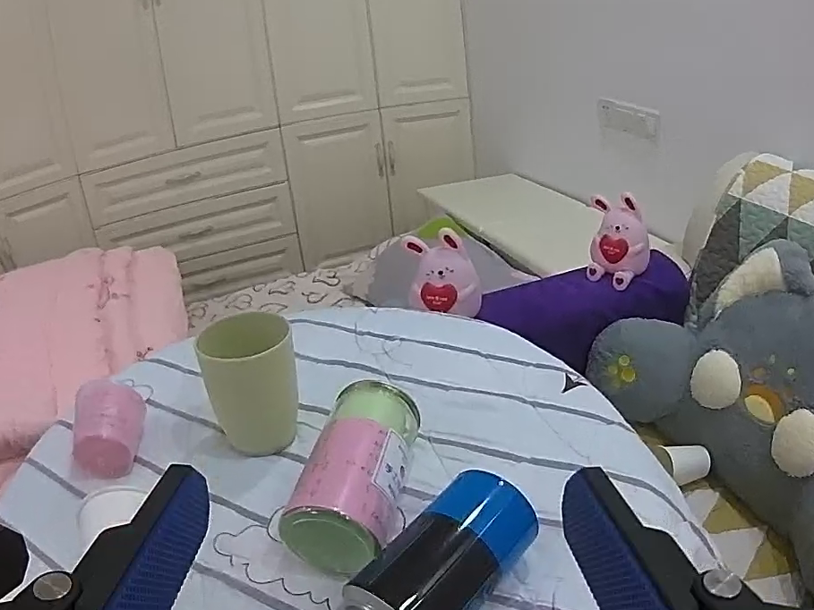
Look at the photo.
Query: Quick one: is the green cup located at 250,402 under 3 centimeters wide?
Result: No.
Query: Compute the real length of the green cup located at 250,402. Report lengths in centimeters. Round it.
Result: 12
Query: Which sits closer to the camera, the white paper cup located at 111,507 or the green cup located at 250,402, in this frame?
Result: white paper cup
Query: Between the blue-capped can located at 415,596 and the small pink cup located at 106,406, which is nearer the lens?
Result: blue-capped can
Query: distance the small pink cup located at 106,406 and the blue-capped can located at 415,596
Report lengths in centimeters. Round it.
Result: 32
